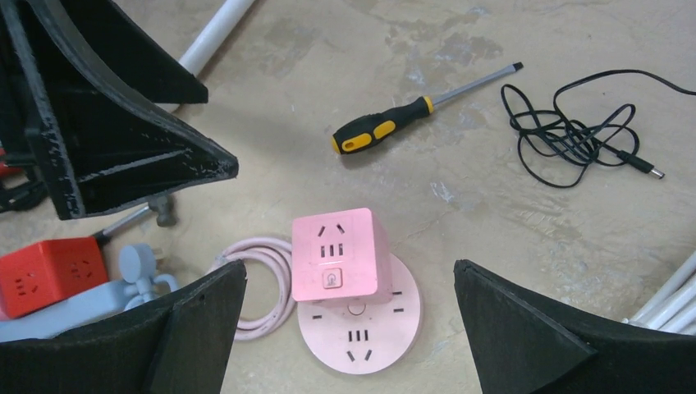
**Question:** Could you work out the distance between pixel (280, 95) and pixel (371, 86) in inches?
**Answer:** about 4.2 in

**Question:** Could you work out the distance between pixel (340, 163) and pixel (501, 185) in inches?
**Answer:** about 6.0 in

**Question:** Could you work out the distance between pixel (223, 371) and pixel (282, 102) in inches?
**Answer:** about 13.2 in

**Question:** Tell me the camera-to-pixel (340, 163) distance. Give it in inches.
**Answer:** about 14.2 in

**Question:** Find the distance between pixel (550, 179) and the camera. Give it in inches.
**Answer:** about 12.0 in

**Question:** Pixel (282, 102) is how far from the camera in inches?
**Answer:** about 16.0 in

